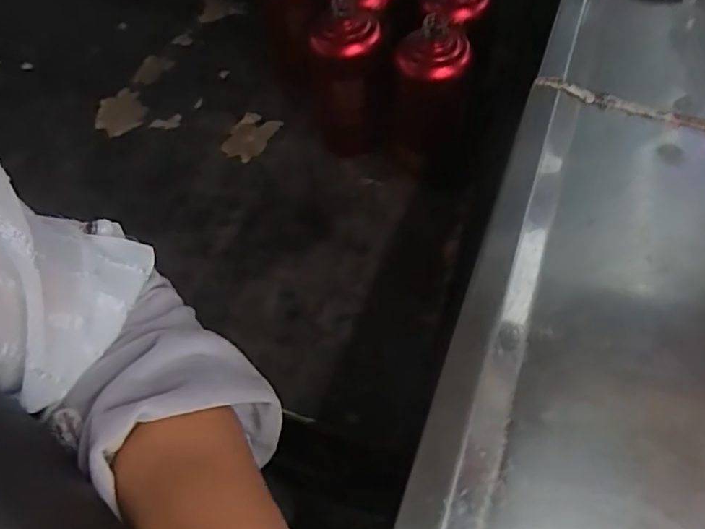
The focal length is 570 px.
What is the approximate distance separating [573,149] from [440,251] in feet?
0.65

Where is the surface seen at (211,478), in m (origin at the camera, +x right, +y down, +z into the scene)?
(-0.061, 0.093, 0.254)

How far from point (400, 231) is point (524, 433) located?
1.098ft

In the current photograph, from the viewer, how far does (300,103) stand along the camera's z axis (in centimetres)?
70.3

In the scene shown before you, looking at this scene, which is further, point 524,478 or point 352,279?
point 352,279

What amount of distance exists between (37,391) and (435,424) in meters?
0.20

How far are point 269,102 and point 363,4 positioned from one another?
0.19m

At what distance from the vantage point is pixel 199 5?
93.6 cm

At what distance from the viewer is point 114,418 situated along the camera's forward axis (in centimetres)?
26.1

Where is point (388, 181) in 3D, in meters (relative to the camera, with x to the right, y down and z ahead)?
(0.043, -0.099, 0.673)

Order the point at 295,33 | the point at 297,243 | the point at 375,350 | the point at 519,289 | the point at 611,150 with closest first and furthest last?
the point at 519,289 < the point at 611,150 < the point at 375,350 < the point at 297,243 < the point at 295,33

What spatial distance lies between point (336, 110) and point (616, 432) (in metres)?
0.45

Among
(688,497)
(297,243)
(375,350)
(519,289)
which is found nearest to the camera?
(688,497)

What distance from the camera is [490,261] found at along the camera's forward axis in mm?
394

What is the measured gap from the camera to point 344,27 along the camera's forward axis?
570 mm

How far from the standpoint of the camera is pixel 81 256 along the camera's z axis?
29.5cm

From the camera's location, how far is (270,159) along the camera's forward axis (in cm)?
71.2

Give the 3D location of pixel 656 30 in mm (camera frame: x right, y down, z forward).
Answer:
(316, -243, 575)

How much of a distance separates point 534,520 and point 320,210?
0.43 meters

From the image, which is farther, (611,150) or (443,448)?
(611,150)

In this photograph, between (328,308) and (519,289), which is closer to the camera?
(519,289)

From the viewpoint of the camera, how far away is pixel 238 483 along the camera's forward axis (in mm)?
254

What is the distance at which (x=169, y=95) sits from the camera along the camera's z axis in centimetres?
81.7
